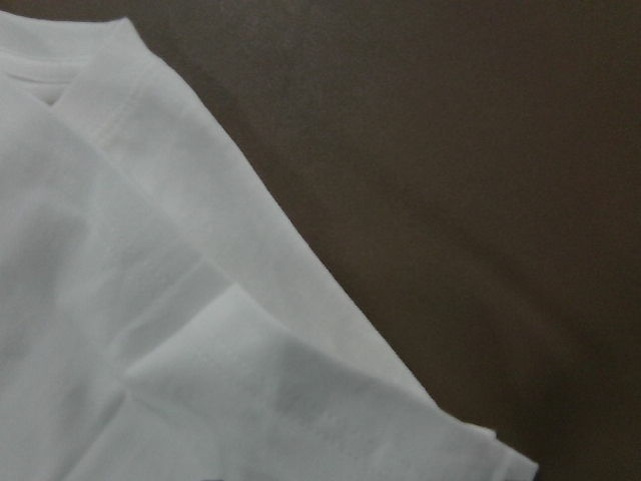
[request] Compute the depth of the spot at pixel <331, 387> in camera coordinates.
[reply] 15.0 centimeters.
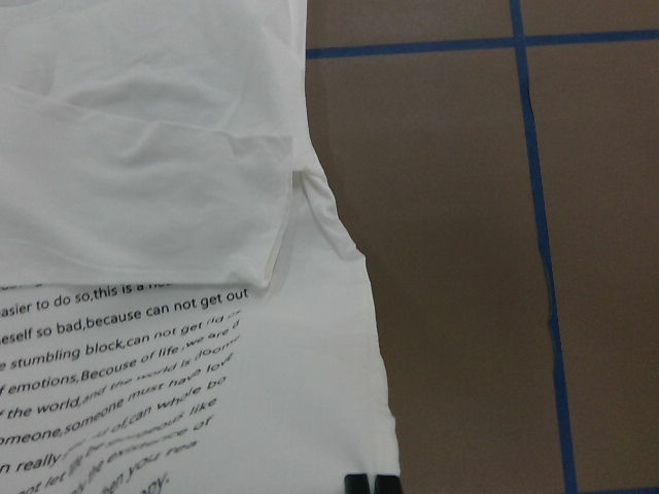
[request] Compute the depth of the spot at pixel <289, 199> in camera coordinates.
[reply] 40.6 centimeters.
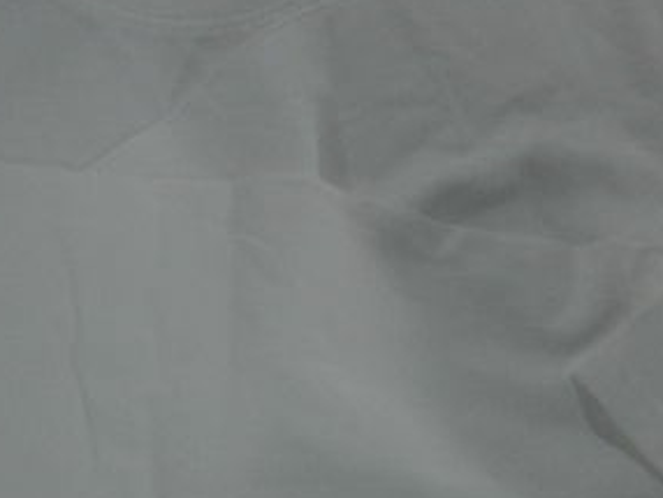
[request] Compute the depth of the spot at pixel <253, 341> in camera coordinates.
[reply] 35.8 centimeters.
